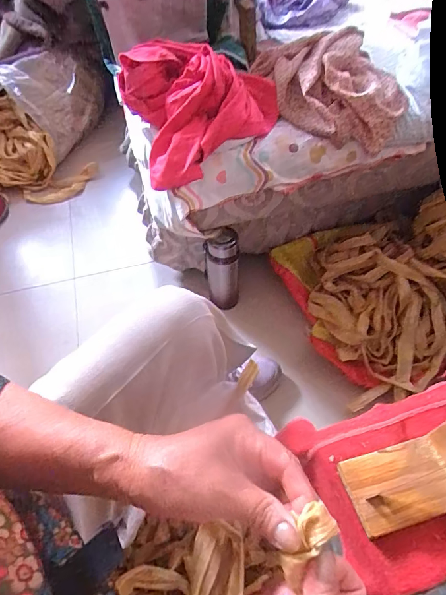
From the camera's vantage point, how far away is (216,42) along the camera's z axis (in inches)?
33.34

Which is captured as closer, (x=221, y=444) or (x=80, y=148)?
(x=221, y=444)

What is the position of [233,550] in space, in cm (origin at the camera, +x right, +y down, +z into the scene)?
(1.2, 29.0, 45.2)

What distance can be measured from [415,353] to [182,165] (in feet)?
2.004

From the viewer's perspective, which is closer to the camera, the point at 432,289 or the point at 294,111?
the point at 294,111

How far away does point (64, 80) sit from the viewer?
1.318m

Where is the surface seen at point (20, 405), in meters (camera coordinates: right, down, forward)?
(-0.145, 0.078, 0.283)

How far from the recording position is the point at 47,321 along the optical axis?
110.7 centimetres

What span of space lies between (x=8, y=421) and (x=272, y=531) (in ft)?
0.624

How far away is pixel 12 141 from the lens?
4.092 ft

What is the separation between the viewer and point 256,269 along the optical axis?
101.2 cm

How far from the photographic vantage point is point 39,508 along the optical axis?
345 millimetres

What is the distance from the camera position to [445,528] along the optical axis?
1.079ft

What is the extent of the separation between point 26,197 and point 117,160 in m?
0.306

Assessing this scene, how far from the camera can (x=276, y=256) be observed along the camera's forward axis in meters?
0.982

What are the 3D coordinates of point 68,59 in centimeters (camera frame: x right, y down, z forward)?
(-50.5, -78.0, 129.1)

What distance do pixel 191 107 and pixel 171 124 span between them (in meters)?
0.041

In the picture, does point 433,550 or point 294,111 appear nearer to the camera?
point 433,550

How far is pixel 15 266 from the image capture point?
1089 millimetres

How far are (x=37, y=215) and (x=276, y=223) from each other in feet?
2.472

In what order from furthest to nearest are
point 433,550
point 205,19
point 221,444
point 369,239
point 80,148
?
point 80,148, point 369,239, point 205,19, point 433,550, point 221,444

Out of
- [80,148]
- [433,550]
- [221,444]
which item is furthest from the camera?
[80,148]

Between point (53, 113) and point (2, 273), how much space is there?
24.07 inches
